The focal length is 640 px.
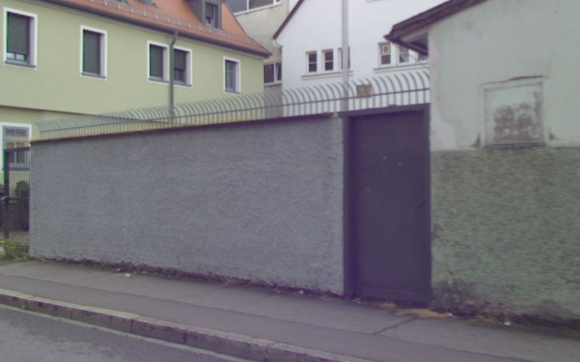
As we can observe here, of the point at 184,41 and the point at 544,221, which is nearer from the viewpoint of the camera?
the point at 544,221

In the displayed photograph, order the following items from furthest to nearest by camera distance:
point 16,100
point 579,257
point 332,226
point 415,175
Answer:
point 16,100 → point 332,226 → point 415,175 → point 579,257

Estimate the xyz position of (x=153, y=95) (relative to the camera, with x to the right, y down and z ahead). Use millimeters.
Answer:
(-4846, -2947, 22626)

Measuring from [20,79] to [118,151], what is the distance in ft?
34.0

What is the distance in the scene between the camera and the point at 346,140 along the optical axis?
288 inches

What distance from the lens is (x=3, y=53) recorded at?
720 inches

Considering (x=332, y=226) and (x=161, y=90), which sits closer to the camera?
(x=332, y=226)

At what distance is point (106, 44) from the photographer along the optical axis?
21116mm

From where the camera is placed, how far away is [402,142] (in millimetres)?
6956

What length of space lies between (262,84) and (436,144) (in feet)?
70.4

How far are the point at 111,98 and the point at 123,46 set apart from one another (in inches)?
73.6

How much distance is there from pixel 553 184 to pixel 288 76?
24707mm

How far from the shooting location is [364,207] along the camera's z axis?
725 cm

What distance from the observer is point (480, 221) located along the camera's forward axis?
6.22 m

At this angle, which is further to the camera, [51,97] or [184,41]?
[184,41]

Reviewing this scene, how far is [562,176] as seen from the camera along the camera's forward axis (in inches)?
225

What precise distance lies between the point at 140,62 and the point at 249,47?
5947 millimetres

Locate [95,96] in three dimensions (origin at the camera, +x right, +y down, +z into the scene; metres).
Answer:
(-6.31, -2.68, 20.74)

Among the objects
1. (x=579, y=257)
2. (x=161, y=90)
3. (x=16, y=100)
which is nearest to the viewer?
(x=579, y=257)

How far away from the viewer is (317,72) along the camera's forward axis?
2902cm

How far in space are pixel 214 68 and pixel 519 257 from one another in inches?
804

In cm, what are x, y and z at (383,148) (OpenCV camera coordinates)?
(105, -35, 706)

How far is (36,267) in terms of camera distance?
11.0 metres
